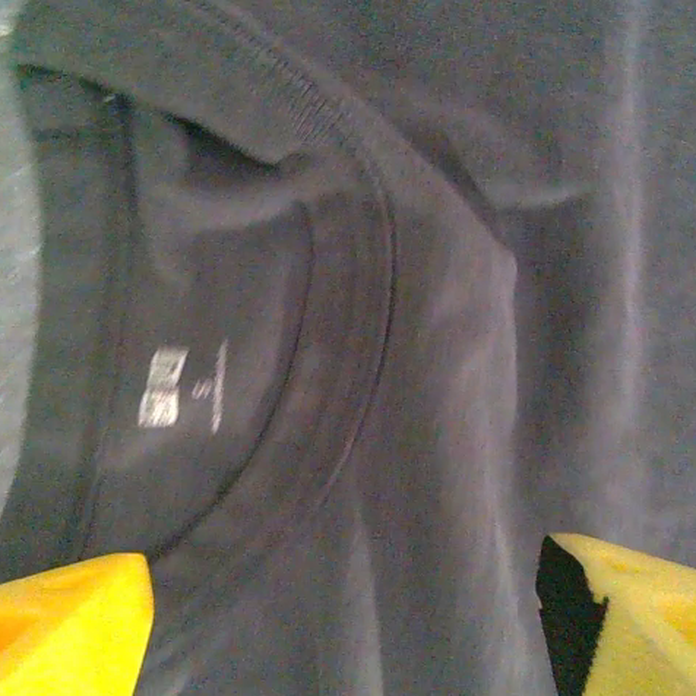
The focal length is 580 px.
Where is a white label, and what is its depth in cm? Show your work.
Position in the image: (167, 386)
Endpoints: (156, 426), (168, 346)
Span in pixels = sqrt((168 - 156)**2 + (426 - 346)**2) = 81 px
Real span ~ 2.4 cm
Distance = focal length * real span / span in pixels = 580 * 2.4 / 81 = 17.2 cm
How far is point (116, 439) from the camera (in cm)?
17.0
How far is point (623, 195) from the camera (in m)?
0.165
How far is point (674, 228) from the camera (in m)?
0.167
